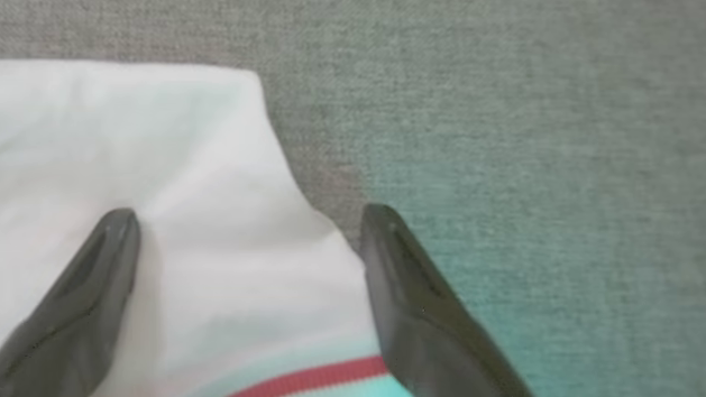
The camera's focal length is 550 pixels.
[request] Report the depth value at the spot at x=245, y=162. Report lengths in m. A rough figure will do. Leave out the unit.
[reply] 0.10
[request] I'd like the distance from the camera to the spot at x=332, y=194. Report lengths in m. A rough figure will do. Leave out the unit.
[reply] 0.12
[request] Work out how far the spot at x=285, y=196 is from the camera's viewpoint. Report lengths in m. A rough figure will do. Leave out the unit.
[reply] 0.11
[request] How far is the spot at x=441, y=181 from me, looking through this camera, in m? A rough figure will do. Leave out the unit.
[reply] 0.12
[request] Tell me how far into the scene the spot at x=649, y=94 sits, measured from the camera. Report lengths in m. A rough figure will do. Leave out the unit.
[reply] 0.14
[request] What's the depth to the spot at x=570, y=24, in m? A rough figure will do. Leave out the unit.
[reply] 0.14
[request] What depth does the camera see the spot at x=614, y=222 at, in m? A rough figure will do. Leave out the unit.
[reply] 0.13
[request] If I drew a straight line from the spot at x=332, y=194 to the spot at x=614, y=222, how long would it be, in m? A rough figure will do. Leave out the unit.
[reply] 0.06
